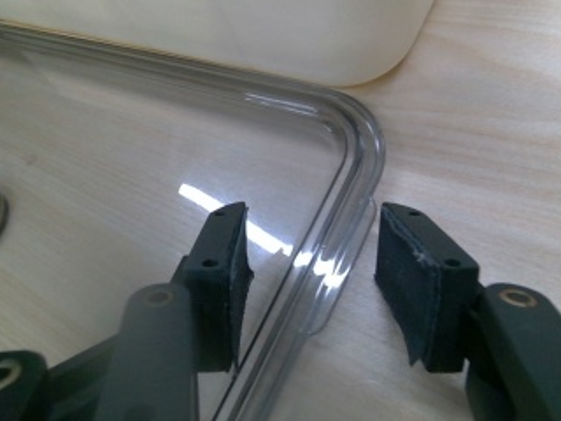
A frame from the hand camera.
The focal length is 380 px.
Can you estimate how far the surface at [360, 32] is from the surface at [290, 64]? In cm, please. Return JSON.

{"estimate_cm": 3.0}

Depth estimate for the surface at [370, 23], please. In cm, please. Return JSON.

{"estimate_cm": 11.4}

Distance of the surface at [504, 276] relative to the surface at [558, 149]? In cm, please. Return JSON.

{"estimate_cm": 4.5}

